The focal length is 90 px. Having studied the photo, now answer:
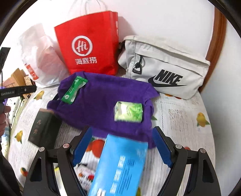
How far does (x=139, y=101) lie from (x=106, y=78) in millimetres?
150

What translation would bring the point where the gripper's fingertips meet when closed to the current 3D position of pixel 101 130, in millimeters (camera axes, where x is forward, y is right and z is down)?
(80, -50, 30)

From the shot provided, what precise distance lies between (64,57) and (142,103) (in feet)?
1.193

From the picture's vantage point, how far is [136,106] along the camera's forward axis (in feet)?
0.858

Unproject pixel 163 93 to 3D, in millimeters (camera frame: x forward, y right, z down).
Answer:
(332, 157, -36)

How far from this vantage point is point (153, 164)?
0.184 meters

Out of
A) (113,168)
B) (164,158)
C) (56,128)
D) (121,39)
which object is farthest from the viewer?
(121,39)

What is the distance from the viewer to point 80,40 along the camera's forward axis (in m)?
0.248

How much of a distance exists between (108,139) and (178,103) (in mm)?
276

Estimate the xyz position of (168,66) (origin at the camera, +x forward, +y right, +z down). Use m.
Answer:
(0.250, 0.142, -0.112)

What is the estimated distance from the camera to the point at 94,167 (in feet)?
0.596

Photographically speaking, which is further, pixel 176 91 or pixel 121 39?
pixel 121 39

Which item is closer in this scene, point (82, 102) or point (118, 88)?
point (82, 102)

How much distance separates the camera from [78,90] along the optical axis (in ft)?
1.075

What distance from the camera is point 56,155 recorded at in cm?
5.7

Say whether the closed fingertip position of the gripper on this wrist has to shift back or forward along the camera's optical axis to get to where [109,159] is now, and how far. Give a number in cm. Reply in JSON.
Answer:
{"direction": "forward", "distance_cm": 2.0}

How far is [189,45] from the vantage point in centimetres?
30.1

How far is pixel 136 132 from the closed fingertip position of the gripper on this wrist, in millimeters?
115

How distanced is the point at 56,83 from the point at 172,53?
491mm

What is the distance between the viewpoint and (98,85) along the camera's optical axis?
348 mm

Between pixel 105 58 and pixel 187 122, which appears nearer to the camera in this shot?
pixel 187 122

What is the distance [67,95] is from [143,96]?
0.906 ft

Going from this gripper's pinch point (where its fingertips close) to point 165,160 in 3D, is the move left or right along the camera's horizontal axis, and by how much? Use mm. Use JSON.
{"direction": "right", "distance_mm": 38}

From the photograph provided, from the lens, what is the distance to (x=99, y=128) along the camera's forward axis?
9.58 inches

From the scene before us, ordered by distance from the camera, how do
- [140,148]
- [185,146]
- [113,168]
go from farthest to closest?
[185,146], [140,148], [113,168]

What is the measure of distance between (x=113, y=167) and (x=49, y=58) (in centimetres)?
44.9

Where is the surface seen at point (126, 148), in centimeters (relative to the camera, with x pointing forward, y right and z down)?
(16.2, 0.8, 8.6)
